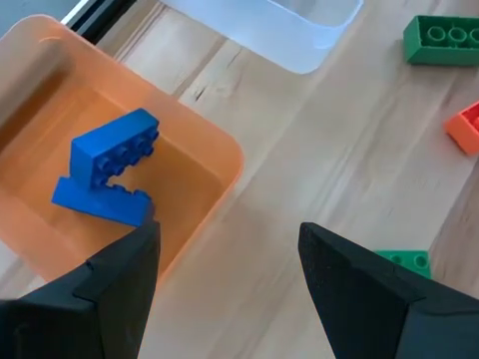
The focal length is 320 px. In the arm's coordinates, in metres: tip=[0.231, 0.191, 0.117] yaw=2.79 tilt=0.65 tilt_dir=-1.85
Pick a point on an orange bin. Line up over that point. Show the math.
Orange bin: pixel (3, 119)
Spot straight below the gripper: (230, 261)
Offset right in the picture: about -0.177 m
Offset up in the picture: about 0.109 m
Picture right, in the arm's axes = (cos(yaw), sin(yaw)) = (cos(2.79), sin(2.79)) = (-0.939, 0.344)
Picture up, in the arm's axes = (-sin(yaw), cos(yaw)) = (-0.344, -0.939)
Move = offset right * picture right + offset up * picture up = -0.177 * (-0.939, 0.344) + 0.109 * (-0.344, -0.939) = (0.129, -0.163) m
Target = tip + move = (0.231, 0.191) + (0.129, -0.163) = (0.360, 0.028) m
Distance to move = sqrt(0.129^2 + (-0.163)^2) = 0.208 m
Already lined up (within 0.02 m)? 0.208 >= 0.02, so no
